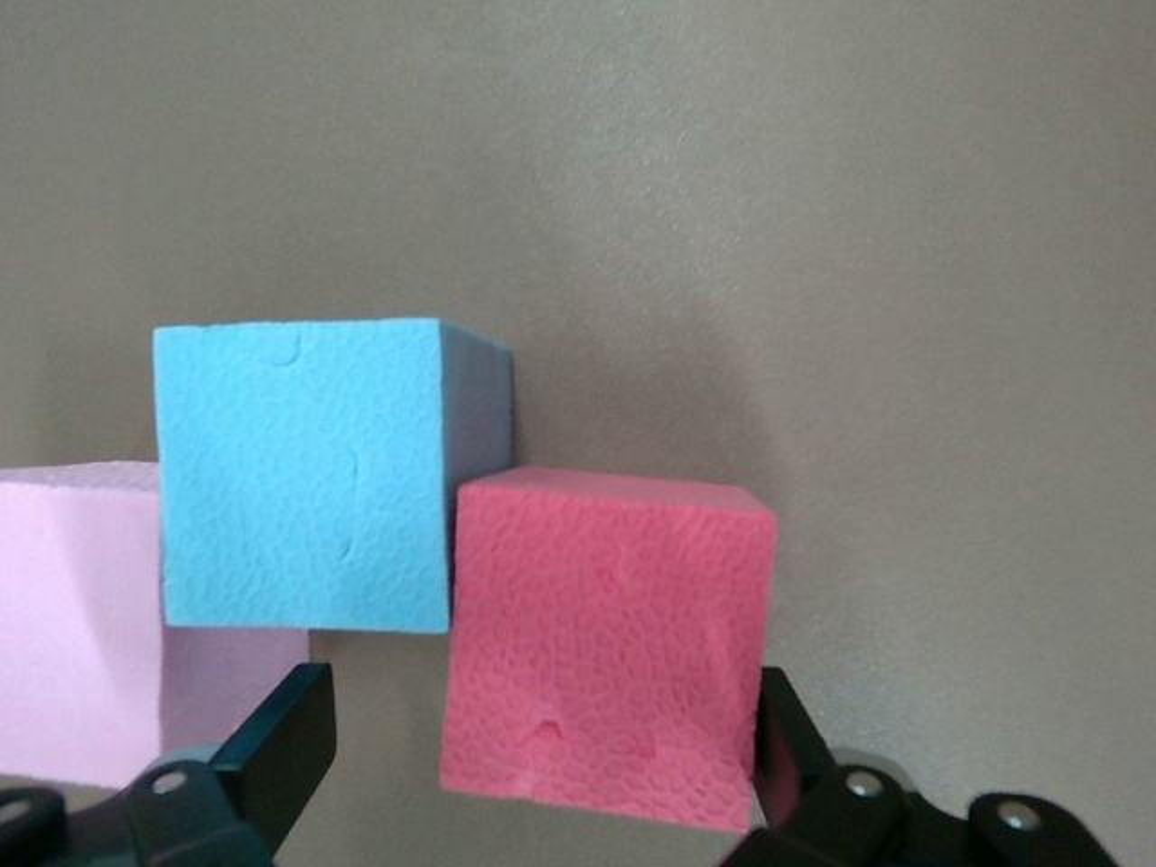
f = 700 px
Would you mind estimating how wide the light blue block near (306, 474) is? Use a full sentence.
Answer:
A grasp on the light blue block near (306, 474) requires a jaw opening of about 6.4 centimeters.
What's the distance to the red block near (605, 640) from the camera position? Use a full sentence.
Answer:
The distance from the camera to the red block near (605, 640) is 13.1 centimeters.
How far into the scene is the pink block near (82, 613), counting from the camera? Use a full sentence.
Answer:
Along the camera's viewing axis, the pink block near (82, 613) is 14.4 centimeters out.
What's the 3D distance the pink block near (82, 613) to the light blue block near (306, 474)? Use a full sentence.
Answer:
From the pink block near (82, 613) to the light blue block near (306, 474) it is 5.9 centimeters.
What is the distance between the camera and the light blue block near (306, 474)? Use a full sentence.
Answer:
The light blue block near (306, 474) lies at roughly 13.4 centimeters from the camera.
